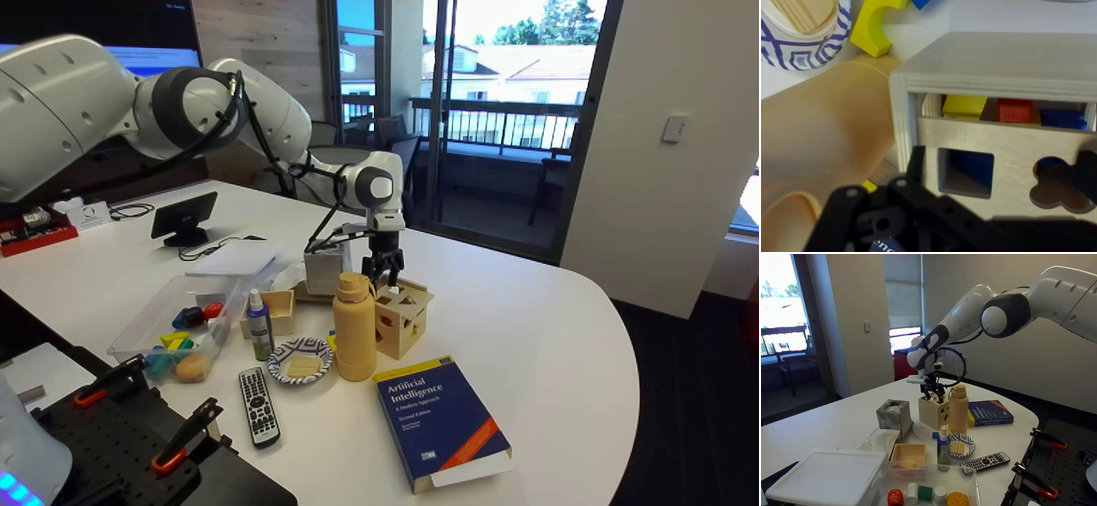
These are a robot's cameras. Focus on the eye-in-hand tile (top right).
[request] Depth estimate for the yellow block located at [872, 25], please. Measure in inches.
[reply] about 10.1 inches
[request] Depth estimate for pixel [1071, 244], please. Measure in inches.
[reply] about 3.3 inches
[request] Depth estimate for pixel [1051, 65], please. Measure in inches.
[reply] about 5.8 inches
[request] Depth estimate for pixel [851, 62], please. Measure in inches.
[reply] about 9.9 inches
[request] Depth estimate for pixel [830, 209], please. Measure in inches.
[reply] about 4.0 inches
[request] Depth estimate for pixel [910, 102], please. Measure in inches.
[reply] about 6.1 inches
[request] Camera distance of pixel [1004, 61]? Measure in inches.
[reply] about 6.3 inches
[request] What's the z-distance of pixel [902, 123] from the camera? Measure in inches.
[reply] about 6.3 inches
